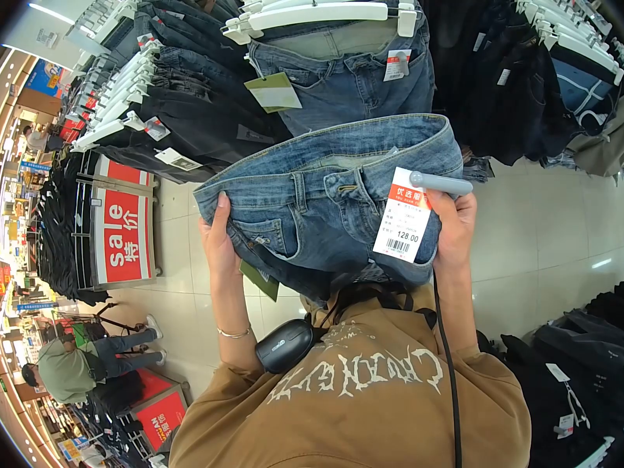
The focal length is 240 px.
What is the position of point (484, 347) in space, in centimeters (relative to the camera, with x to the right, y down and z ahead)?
(73.9, 48.6, 74.6)

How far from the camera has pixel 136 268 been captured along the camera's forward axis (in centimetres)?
134.3

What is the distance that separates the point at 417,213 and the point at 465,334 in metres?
0.20

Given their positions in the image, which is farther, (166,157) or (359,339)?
(166,157)

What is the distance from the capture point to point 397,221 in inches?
8.78

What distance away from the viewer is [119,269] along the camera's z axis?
1202 millimetres

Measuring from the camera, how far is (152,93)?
1.159 ft

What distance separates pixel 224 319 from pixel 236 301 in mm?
34

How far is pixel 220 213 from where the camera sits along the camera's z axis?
27.8 cm

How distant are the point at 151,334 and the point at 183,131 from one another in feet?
5.85

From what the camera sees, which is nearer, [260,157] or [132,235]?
[260,157]

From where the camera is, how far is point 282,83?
0.43 m

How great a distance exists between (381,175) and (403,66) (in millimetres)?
281

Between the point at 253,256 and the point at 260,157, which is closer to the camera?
the point at 260,157

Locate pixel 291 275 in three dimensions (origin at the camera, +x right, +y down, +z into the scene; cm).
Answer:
(-3.7, 7.5, 43.3)

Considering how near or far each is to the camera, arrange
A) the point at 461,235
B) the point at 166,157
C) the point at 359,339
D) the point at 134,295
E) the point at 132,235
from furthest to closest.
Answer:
the point at 134,295, the point at 132,235, the point at 166,157, the point at 359,339, the point at 461,235

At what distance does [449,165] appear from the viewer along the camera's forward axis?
0.608 ft

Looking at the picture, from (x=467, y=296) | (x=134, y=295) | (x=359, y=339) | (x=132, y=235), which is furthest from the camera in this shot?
(x=134, y=295)

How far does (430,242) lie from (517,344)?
106.6 centimetres

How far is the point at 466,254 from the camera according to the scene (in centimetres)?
21.2

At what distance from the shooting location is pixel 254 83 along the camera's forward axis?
16.55 inches

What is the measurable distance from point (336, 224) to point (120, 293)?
2.67 meters

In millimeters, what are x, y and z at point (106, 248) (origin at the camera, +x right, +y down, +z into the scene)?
(-1314, 86, 1111)
